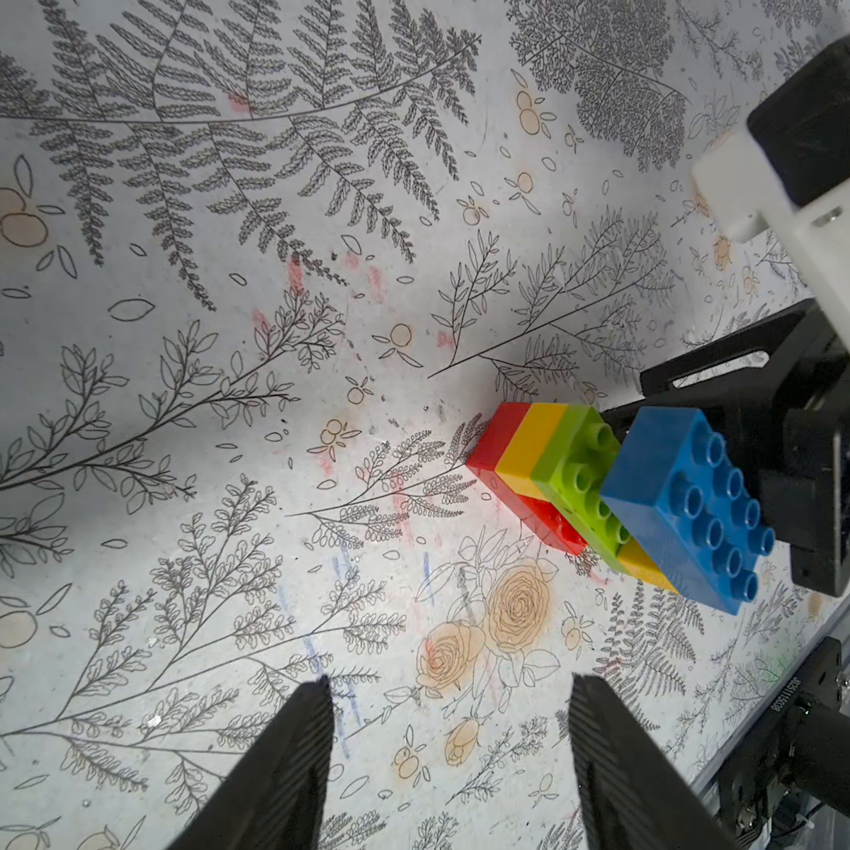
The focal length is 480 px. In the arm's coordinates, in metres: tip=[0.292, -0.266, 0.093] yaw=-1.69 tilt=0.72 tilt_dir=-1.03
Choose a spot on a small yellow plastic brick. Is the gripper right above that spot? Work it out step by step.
Small yellow plastic brick: pixel (542, 420)
Spot straight below the gripper: (307, 575)
Error right in the picture ≈ 0.080 m
Error up in the picture ≈ 0.048 m
Picture right, in the arm's axes = (cos(yaw), sin(yaw)) = (cos(-1.69), sin(-1.69)) = (-0.119, -0.993)
Picture up, in the arm's axes = (-sin(yaw), cos(yaw)) = (0.993, -0.119)
Move = error right * picture right + error up * picture up = 0.080 * (-0.119, -0.993) + 0.048 * (0.993, -0.119) = (0.038, -0.085) m
Target = tip + move = (0.292, -0.266) + (0.038, -0.085) = (0.330, -0.351) m
Distance to move = sqrt(0.038^2 + (-0.085)^2) = 0.093 m
Lined up (within 0.02 m)? 0.093 >= 0.02, so no
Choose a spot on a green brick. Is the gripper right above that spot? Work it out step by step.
Green brick: pixel (574, 465)
Spot straight below the gripper: (307, 575)
Error right in the picture ≈ 0.074 m
Error up in the picture ≈ 0.035 m
Picture right, in the arm's axes = (cos(yaw), sin(yaw)) = (cos(-1.69), sin(-1.69)) = (-0.119, -0.993)
Picture up, in the arm's axes = (-sin(yaw), cos(yaw)) = (0.993, -0.119)
Move = error right * picture right + error up * picture up = 0.074 * (-0.119, -0.993) + 0.035 * (0.993, -0.119) = (0.026, -0.078) m
Target = tip + move = (0.292, -0.266) + (0.026, -0.078) = (0.318, -0.344) m
Distance to move = sqrt(0.026^2 + (-0.078)^2) = 0.082 m
Lined up (within 0.02 m)? 0.082 >= 0.02, so no
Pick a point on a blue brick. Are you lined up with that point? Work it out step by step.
Blue brick: pixel (673, 491)
Spot straight below the gripper: (307, 575)
Error right in the picture ≈ 0.073 m
Error up in the picture ≈ 0.032 m
Picture right, in the arm's axes = (cos(yaw), sin(yaw)) = (cos(-1.69), sin(-1.69)) = (-0.119, -0.993)
Picture up, in the arm's axes = (-sin(yaw), cos(yaw)) = (0.993, -0.119)
Move = error right * picture right + error up * picture up = 0.073 * (-0.119, -0.993) + 0.032 * (0.993, -0.119) = (0.023, -0.076) m
Target = tip + move = (0.292, -0.266) + (0.023, -0.076) = (0.315, -0.342) m
Distance to move = sqrt(0.023^2 + (-0.076)^2) = 0.079 m
Lined up (within 0.02 m)? 0.079 >= 0.02, so no
